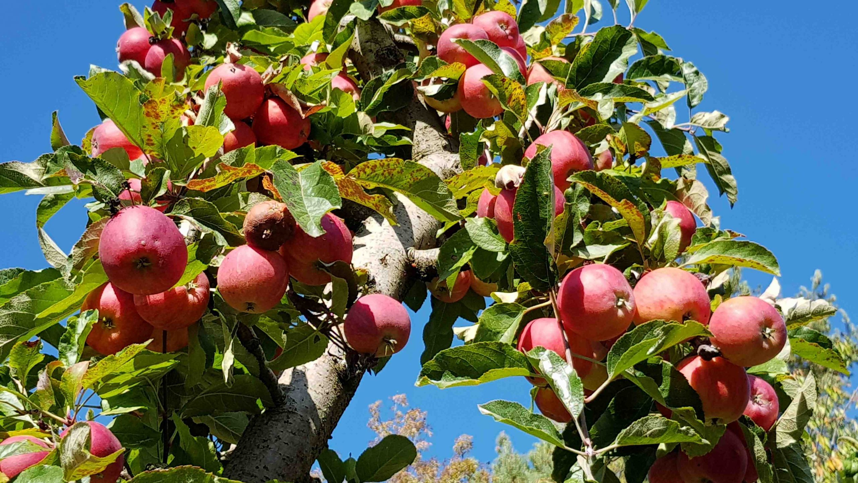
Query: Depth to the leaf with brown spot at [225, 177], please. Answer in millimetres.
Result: 932 millimetres
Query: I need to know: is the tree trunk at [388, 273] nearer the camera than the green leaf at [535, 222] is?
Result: No
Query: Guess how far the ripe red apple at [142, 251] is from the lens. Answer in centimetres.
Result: 84.7 centimetres
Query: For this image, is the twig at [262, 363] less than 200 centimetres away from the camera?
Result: Yes
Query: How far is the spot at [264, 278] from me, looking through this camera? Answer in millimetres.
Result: 895 millimetres
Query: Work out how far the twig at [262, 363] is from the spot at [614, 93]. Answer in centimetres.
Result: 42.0 centimetres
